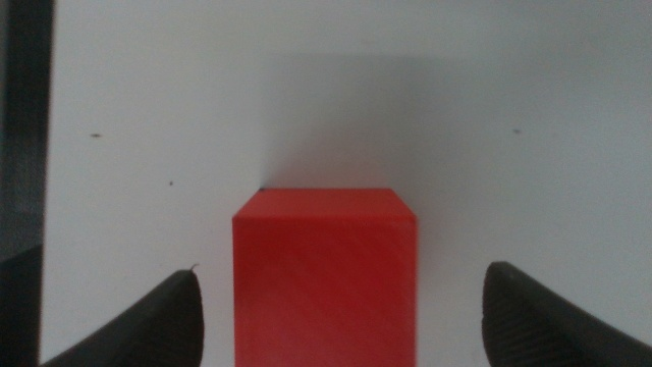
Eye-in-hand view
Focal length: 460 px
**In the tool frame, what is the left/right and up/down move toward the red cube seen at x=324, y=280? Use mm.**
5 mm to the left, 0 mm up

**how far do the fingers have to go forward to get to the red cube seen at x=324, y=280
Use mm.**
approx. 7 mm

